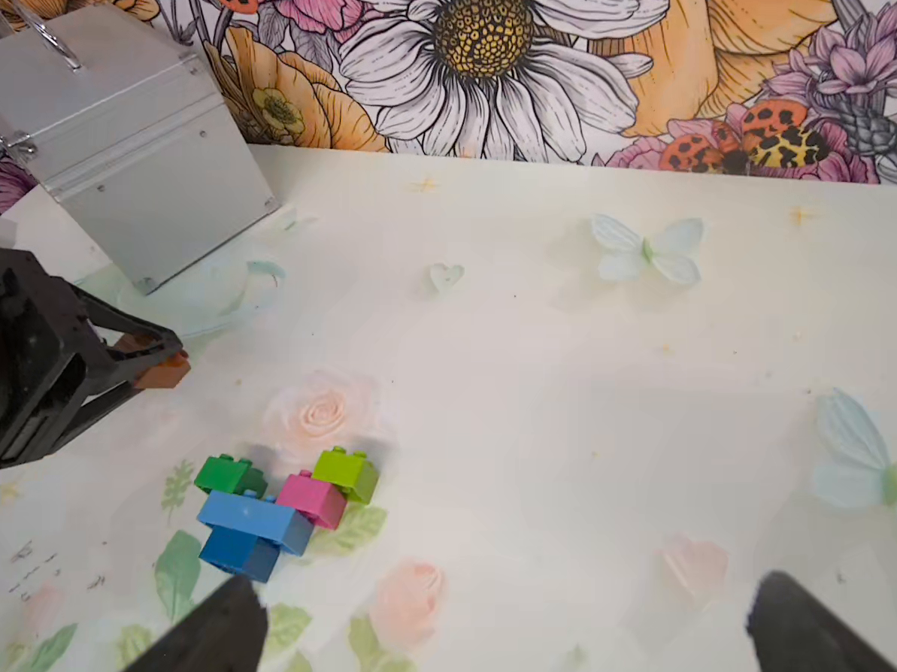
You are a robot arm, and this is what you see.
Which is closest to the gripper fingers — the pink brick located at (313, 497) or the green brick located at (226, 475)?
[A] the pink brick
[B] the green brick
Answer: A
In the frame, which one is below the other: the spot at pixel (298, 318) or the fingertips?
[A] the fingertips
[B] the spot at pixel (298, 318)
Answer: A
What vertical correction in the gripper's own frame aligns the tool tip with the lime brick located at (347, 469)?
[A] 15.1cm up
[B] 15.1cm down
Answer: B
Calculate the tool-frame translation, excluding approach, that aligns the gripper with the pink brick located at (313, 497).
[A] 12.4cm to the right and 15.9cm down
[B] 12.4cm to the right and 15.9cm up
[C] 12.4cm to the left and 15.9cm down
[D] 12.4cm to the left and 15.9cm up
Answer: C
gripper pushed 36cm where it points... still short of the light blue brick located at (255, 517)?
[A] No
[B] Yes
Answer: A
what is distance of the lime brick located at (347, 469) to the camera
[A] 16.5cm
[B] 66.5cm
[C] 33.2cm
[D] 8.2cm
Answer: C
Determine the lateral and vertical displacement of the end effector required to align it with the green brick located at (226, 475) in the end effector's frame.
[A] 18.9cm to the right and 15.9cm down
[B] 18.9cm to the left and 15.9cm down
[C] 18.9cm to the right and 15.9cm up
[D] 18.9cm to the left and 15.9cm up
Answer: B
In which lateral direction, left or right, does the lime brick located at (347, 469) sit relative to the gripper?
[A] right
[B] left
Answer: B
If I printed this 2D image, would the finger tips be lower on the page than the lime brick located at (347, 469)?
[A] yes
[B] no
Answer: A
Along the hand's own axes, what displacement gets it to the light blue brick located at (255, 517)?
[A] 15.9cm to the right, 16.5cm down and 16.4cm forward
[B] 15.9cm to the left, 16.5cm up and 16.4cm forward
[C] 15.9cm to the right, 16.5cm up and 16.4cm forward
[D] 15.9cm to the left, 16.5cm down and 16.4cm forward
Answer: D
